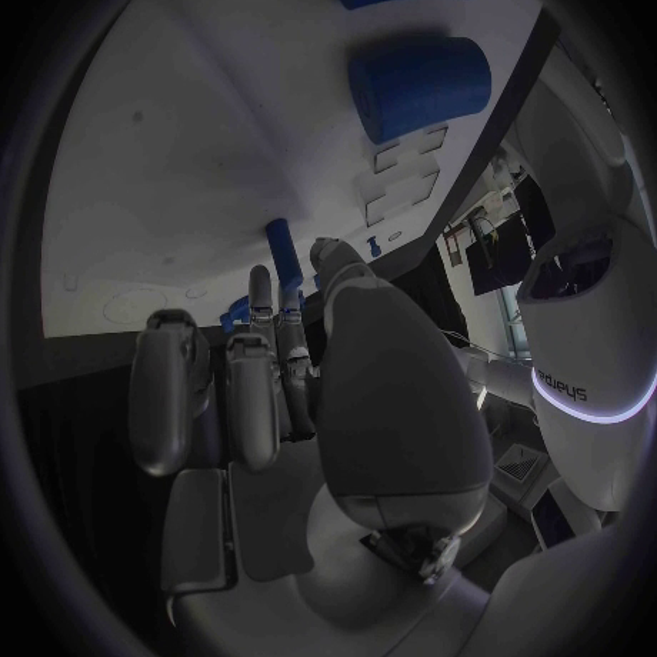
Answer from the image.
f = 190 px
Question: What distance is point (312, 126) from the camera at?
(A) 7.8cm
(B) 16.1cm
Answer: (A)

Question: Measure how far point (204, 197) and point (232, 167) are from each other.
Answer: 1.8cm.

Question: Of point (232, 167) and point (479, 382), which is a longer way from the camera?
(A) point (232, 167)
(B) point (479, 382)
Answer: (B)

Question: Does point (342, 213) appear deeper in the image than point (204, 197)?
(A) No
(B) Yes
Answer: (B)

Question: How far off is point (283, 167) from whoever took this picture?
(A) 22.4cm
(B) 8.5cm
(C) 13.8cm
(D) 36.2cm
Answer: (B)

